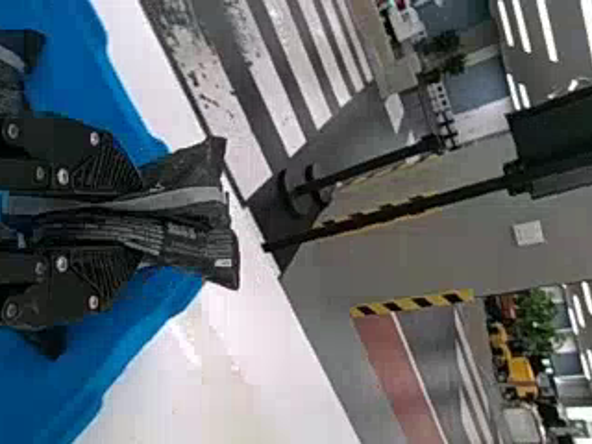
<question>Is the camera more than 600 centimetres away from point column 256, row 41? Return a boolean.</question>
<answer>false</answer>
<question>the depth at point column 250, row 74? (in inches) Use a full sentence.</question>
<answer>The camera is separated from point column 250, row 74 by 95.4 inches.</answer>
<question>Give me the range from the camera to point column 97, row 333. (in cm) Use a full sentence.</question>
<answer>Point column 97, row 333 lies at roughly 26.3 centimetres from the camera.</answer>
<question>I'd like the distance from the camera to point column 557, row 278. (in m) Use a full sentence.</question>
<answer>Point column 557, row 278 sits 2.290 metres from the camera.</answer>
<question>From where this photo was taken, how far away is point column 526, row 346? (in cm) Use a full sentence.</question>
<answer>The distance from the camera to point column 526, row 346 is 1010.3 centimetres.</answer>
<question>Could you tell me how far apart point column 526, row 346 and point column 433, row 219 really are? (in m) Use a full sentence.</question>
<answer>The straight-line distance between point column 526, row 346 and point column 433, row 219 is 9.635 metres.</answer>
